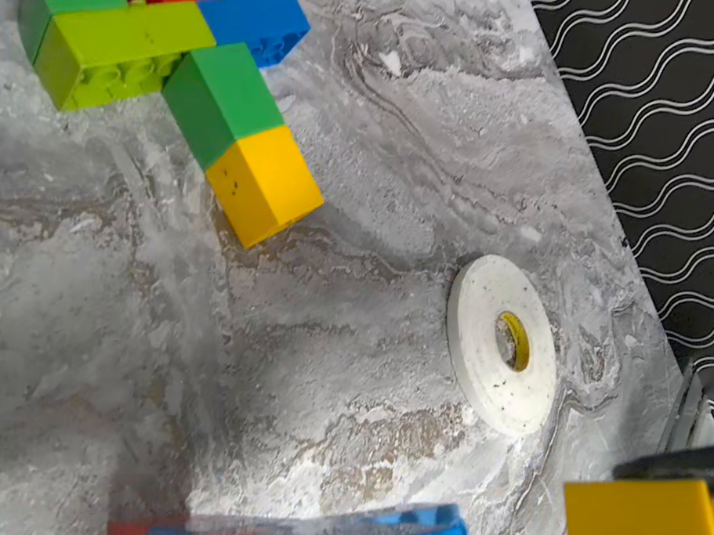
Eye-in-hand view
Any idea how wide the yellow brick seen at column 264, row 186 is?
Answer:
4.3 cm
I want to know how far the yellow brick seen at column 264, row 186 is from the camera.
Answer:
23.0 cm
depth from camera for the multicoloured lego assembly seen at column 143, row 16
Answer:
20.8 cm
what is distance between the yellow brick seen at column 264, row 186 and the multicoloured lego assembly seen at column 143, row 16
Answer:
7.5 cm
